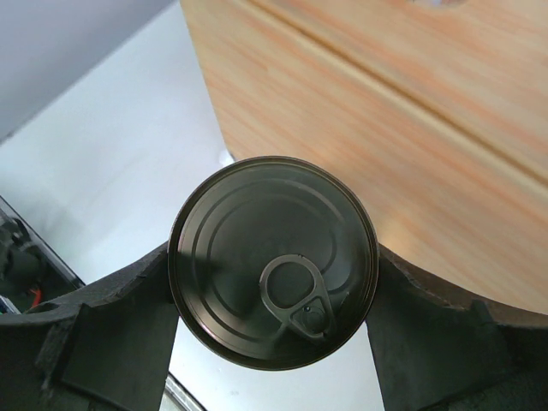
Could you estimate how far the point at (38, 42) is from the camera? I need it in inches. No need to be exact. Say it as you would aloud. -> twenty-four inches
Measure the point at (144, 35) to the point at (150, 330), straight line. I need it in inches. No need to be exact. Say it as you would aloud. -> twenty-nine inches
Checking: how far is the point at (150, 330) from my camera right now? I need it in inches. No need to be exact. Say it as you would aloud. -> four inches
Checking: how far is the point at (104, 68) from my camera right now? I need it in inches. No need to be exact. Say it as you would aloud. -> twenty-five inches
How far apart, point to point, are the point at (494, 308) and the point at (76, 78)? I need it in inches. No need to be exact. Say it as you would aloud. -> thirty-two inches
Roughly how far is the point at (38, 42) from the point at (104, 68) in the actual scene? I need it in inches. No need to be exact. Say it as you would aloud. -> four inches
